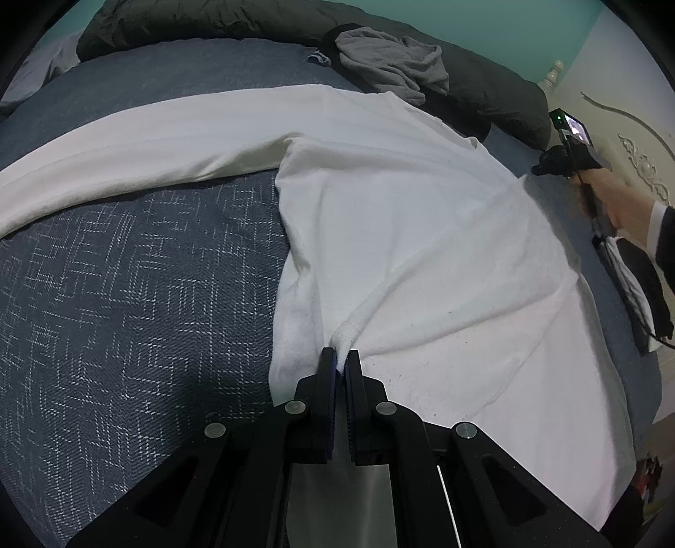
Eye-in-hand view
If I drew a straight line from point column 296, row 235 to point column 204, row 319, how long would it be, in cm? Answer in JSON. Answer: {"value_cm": 6.2}
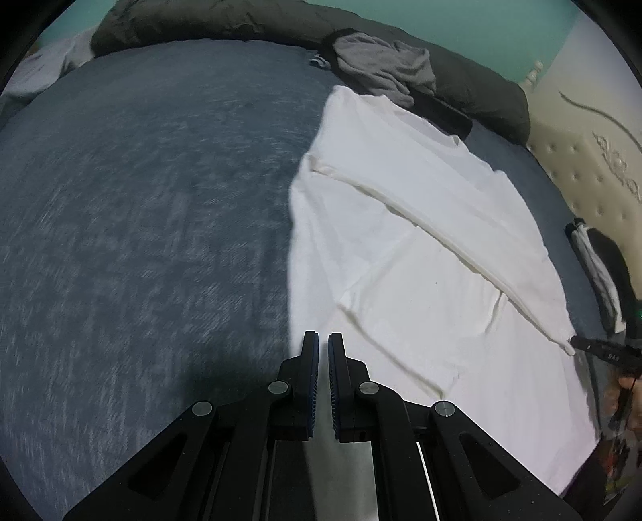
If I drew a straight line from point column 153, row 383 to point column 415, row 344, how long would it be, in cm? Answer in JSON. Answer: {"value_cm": 16.0}
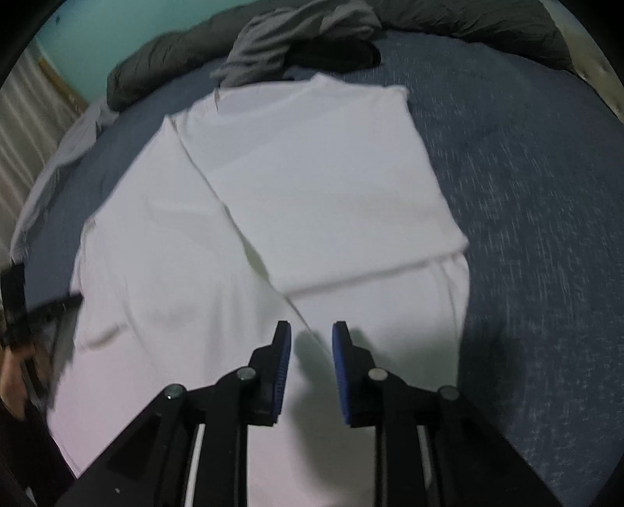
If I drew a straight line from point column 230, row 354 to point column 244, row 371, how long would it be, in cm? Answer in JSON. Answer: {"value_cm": 7.4}
